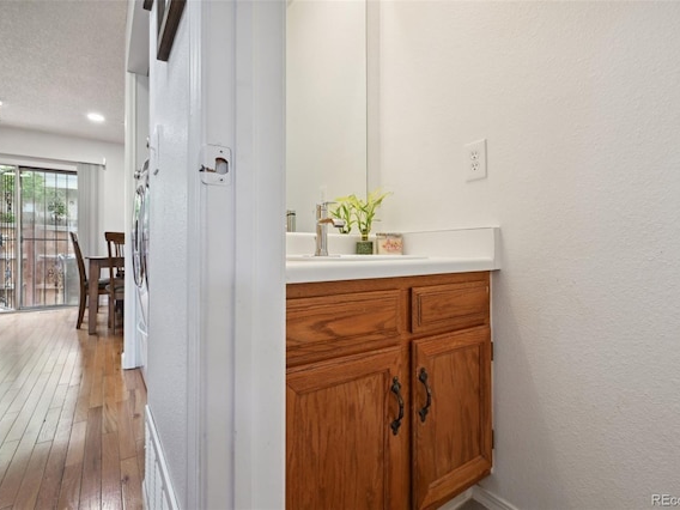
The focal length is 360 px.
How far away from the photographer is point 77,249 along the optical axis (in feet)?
12.9

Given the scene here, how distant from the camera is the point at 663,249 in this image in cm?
82

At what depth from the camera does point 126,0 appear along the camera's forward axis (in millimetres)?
2376

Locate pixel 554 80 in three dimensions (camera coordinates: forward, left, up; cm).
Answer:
(102, -62, 50)

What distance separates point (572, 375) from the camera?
100cm

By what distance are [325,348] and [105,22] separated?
306 cm

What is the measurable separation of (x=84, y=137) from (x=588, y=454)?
633 centimetres

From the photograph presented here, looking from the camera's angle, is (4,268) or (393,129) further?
(4,268)

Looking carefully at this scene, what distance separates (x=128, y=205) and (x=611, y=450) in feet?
9.68

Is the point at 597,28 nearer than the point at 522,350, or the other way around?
the point at 597,28

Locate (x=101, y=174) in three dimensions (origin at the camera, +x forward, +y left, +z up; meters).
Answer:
(5.32, 3.48, 1.18)

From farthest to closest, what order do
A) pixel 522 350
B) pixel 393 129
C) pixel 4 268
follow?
pixel 4 268 → pixel 393 129 → pixel 522 350

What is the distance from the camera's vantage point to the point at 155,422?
115cm

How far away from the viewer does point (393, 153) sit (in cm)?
160

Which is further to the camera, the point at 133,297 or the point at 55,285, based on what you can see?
the point at 55,285

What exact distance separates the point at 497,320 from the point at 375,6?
5.03ft

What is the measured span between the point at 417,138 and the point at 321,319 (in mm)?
994

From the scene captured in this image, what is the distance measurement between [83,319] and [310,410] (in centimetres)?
431

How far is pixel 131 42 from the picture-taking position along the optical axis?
2.25m

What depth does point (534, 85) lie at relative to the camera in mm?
1071

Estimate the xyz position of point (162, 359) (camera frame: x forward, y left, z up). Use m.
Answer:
(1.05, 0.51, -0.30)

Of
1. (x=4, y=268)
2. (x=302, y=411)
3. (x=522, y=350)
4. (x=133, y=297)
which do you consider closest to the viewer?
(x=302, y=411)

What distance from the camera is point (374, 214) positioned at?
1.65 meters
